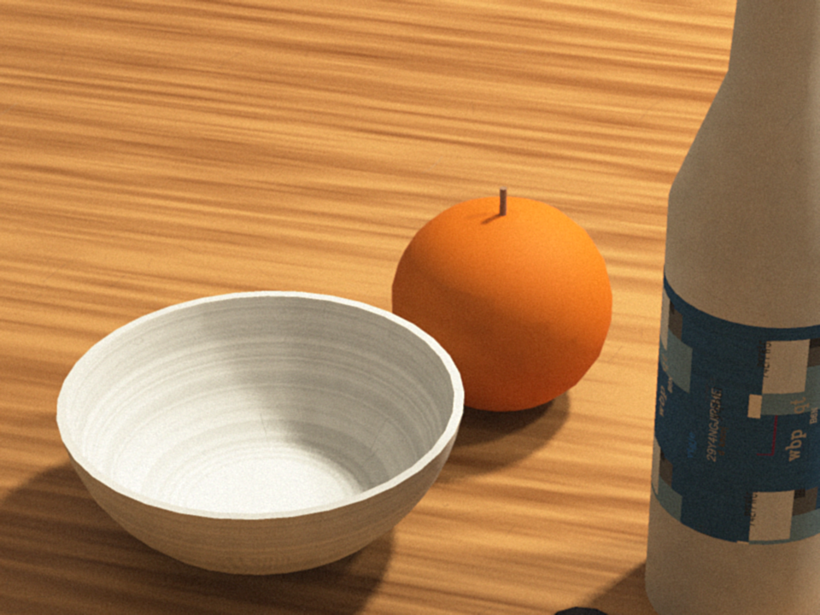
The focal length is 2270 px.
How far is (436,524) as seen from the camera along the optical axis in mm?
740

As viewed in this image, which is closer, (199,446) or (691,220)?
(691,220)

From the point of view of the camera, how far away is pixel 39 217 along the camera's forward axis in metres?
0.92

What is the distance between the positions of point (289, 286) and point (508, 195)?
0.367 ft

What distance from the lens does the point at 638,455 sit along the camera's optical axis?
2.533ft

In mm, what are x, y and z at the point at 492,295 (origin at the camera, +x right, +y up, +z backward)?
(27, 4, -751)

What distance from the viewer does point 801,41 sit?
59.6 cm

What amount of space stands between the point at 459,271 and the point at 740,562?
0.484 feet

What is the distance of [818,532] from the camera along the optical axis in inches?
26.34

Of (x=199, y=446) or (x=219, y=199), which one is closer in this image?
(x=199, y=446)

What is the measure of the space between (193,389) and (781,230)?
24.1 centimetres

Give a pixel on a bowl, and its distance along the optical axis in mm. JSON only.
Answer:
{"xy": [261, 427], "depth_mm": 773}

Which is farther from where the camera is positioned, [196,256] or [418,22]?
[418,22]

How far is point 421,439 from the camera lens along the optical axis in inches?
29.22

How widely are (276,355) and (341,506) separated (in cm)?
11.7

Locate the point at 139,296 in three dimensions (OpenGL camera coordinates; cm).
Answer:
(-10.3, 0.4, -86.2)

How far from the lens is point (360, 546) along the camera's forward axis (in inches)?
27.47

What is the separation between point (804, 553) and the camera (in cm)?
67.0
